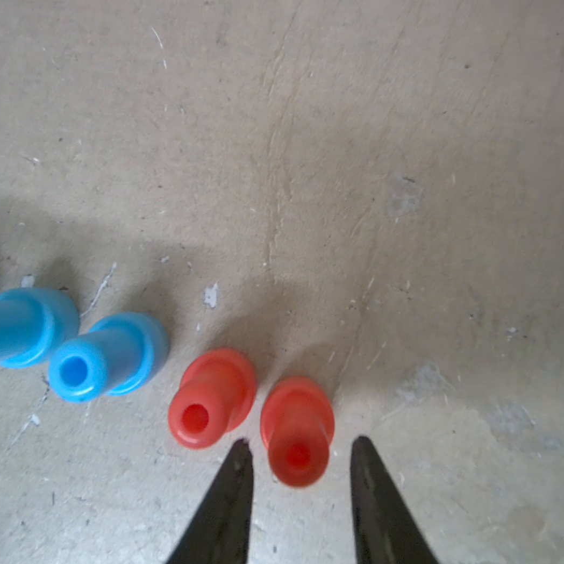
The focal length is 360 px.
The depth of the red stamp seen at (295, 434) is 10.2 cm.
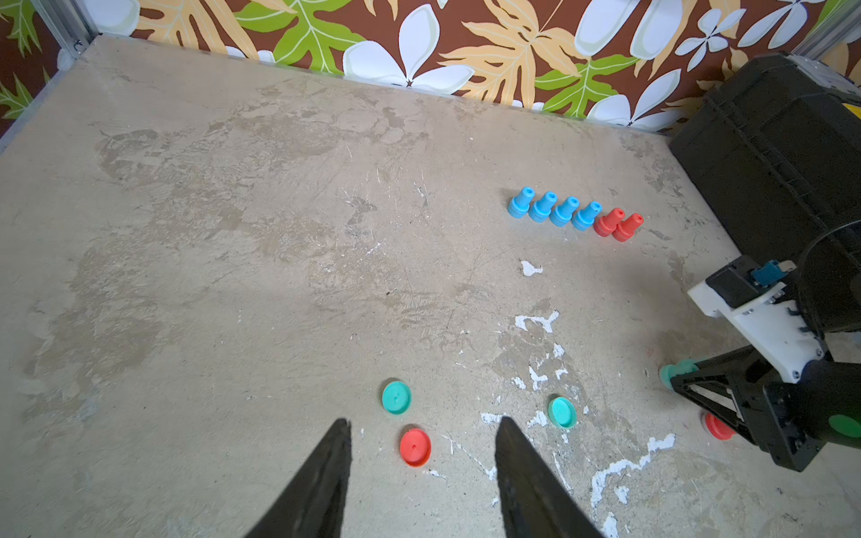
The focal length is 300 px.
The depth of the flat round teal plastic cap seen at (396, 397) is 27.0 cm.
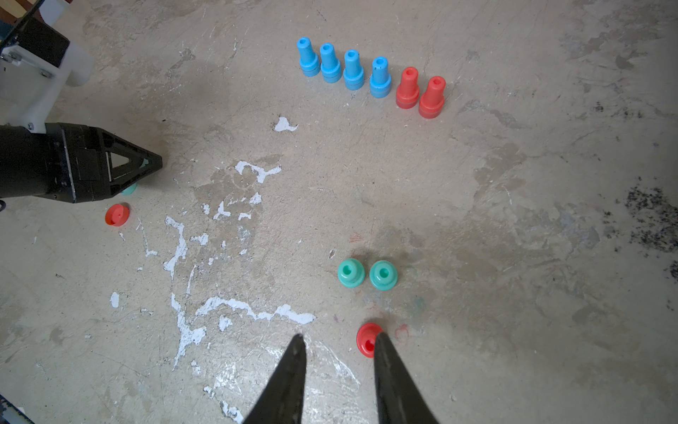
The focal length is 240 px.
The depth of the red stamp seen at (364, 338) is 19.2 cm.
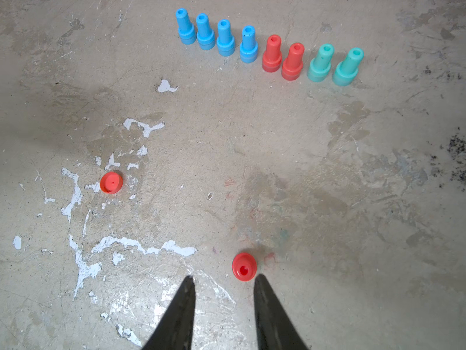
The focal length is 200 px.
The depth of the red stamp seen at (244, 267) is 18.9 cm.
